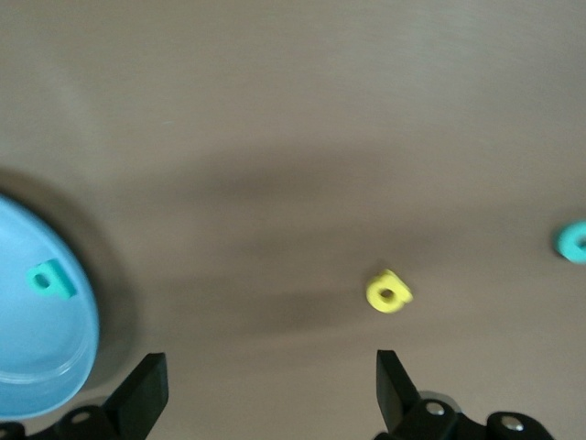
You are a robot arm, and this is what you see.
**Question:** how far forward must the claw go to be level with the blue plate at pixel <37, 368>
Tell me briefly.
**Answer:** 4.7 inches ahead.

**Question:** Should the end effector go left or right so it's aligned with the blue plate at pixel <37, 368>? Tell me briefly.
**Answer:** Left!

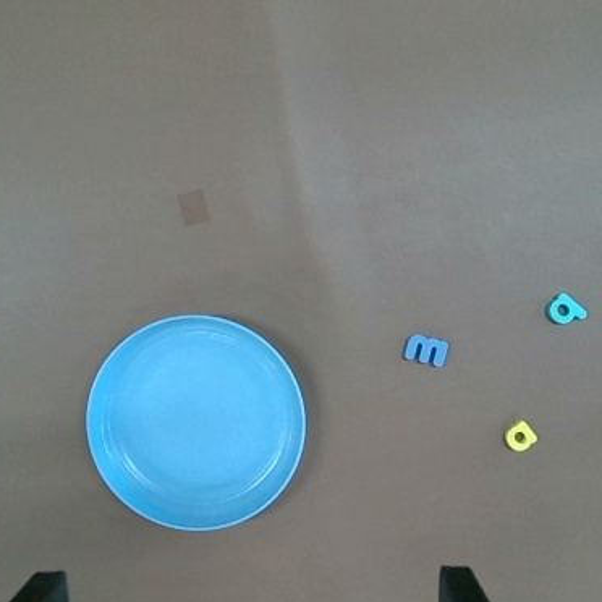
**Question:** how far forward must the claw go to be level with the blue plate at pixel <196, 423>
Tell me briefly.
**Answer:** 16.4 inches ahead.

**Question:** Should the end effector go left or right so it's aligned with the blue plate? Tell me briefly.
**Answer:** Left!

